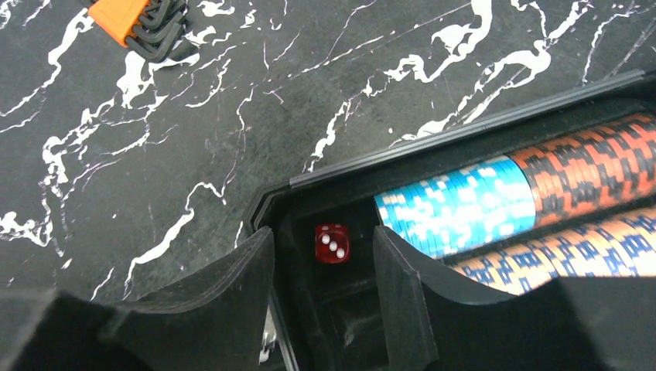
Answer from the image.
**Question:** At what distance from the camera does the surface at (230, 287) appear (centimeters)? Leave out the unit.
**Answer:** 8.4

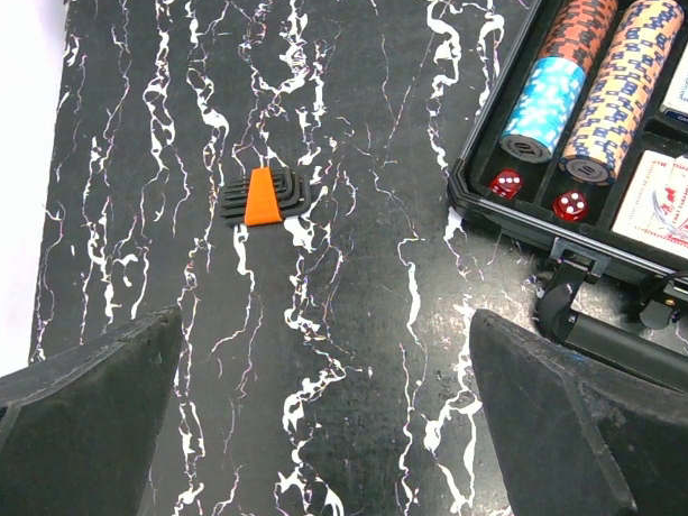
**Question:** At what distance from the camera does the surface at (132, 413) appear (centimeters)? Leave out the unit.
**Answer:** 11.3

